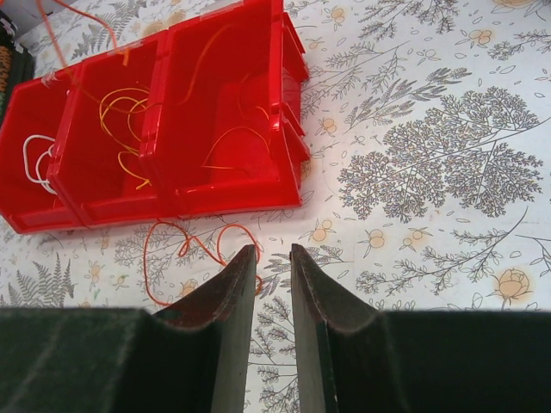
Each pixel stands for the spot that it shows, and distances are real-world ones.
The point at (x=468, y=277) and the point at (x=188, y=16) are 0.452 metres apart.
From the viewpoint of this photo, the point at (x=158, y=108) is 0.295 metres away.
Between the point at (x=188, y=16) and the point at (x=100, y=320), the lens is nearest to the point at (x=100, y=320).
The range from the camera to the point at (x=109, y=232) is 0.386 metres.
The point at (x=69, y=223) appears at a camera distance of 0.368 metres.
Measured from the camera, the point at (x=468, y=277) is 0.234 metres away.
